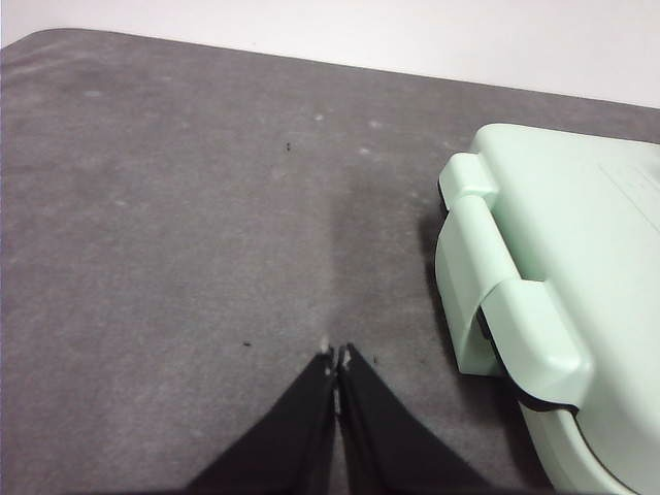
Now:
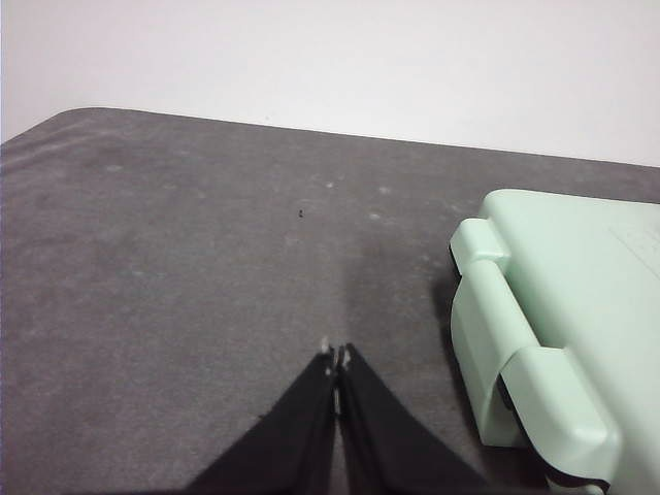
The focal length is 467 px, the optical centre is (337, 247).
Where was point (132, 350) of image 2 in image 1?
[116, 279]
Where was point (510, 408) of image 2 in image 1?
[489, 339]
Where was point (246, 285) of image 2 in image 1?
[232, 217]
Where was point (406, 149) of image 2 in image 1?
[400, 81]
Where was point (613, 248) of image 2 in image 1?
[601, 185]
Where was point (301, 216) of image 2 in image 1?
[288, 149]
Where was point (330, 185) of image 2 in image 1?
[319, 117]
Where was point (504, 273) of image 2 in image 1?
[491, 208]
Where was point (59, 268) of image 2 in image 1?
[38, 196]
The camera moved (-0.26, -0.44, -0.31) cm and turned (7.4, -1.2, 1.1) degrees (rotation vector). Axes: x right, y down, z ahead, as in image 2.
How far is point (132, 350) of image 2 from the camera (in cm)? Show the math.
Match in image 1: (116, 279)
Lens distortion: small
Without the rotation = (116, 279) rotated by (-7.4, 1.2, -1.1) degrees = (125, 344)
Shift in x = 125 − 132 = -7 px, too small to triangulate
Estimated depth ≈ 28.4 cm
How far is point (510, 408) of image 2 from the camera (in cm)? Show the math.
Match in image 1: (489, 339)
Lens distortion: small
Without the rotation = (489, 339) rotated by (-7.4, 1.2, -1.1) degrees = (508, 401)
Shift in y = 401 − 408 = -7 px, too small to triangulate
Estimated depth ≈ 20.5 cm
